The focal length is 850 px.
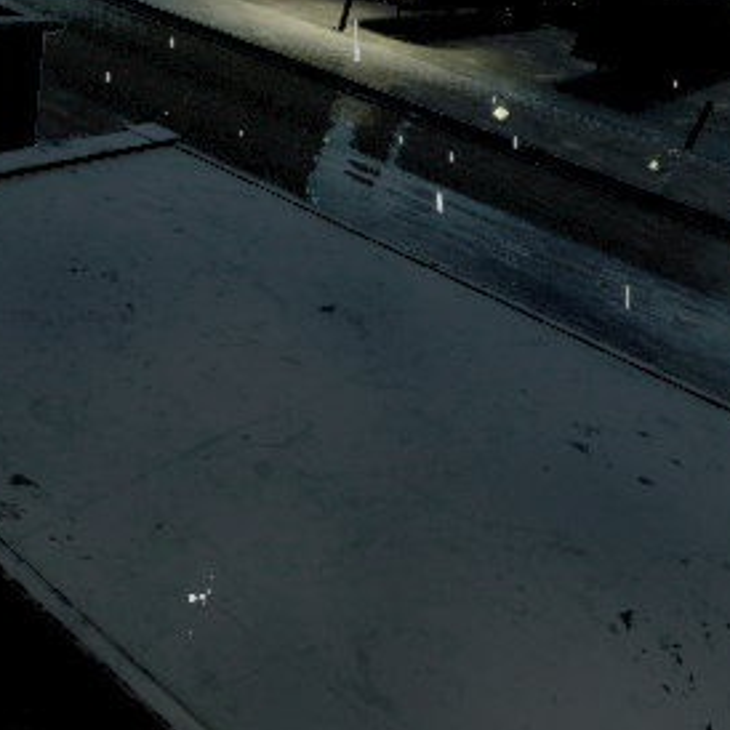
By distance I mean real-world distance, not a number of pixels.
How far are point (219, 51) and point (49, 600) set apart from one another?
82.8ft

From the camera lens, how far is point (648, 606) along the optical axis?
227 centimetres

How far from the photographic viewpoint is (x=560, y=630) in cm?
210

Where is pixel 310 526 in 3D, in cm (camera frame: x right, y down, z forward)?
(-15, 40, 212)

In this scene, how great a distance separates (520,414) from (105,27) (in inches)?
973

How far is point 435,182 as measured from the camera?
19156 mm

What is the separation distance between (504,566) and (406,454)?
1.41ft

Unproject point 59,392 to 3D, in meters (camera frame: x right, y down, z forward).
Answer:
(-0.85, 0.08, 2.25)

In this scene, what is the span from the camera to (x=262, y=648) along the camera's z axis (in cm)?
176

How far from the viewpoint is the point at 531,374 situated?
10.3ft

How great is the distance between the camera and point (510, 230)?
1774 centimetres

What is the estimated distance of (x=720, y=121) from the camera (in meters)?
32.1

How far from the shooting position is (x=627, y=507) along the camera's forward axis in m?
2.61

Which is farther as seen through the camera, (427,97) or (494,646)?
(427,97)

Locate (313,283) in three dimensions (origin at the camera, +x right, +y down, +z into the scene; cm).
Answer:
(-21, -31, 327)

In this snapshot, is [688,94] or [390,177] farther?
[688,94]

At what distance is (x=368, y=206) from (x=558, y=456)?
573 inches

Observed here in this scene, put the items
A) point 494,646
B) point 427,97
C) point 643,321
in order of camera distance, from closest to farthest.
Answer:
point 494,646 → point 643,321 → point 427,97

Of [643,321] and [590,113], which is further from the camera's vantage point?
[590,113]

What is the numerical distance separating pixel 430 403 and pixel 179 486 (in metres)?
0.96

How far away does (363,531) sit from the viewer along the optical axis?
2166 mm

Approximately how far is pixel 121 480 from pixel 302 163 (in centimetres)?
1663

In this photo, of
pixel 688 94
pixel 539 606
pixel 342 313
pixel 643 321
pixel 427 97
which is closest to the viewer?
pixel 539 606
